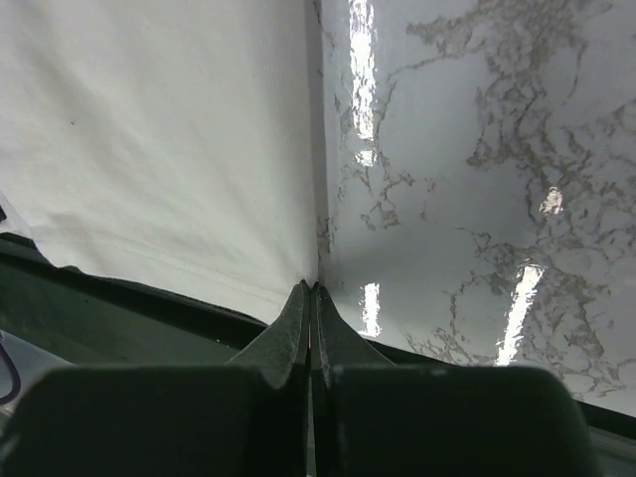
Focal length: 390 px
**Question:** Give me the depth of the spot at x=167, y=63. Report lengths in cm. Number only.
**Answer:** 11.8

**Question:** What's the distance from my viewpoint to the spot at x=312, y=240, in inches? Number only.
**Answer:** 5.3

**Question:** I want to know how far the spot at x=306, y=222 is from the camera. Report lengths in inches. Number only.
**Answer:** 5.2

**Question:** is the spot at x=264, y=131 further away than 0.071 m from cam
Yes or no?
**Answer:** Yes

